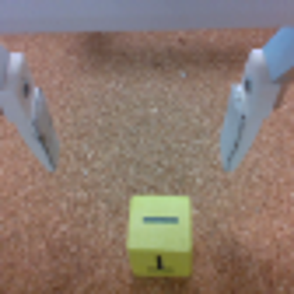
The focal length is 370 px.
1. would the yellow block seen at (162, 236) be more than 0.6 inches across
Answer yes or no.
Yes.
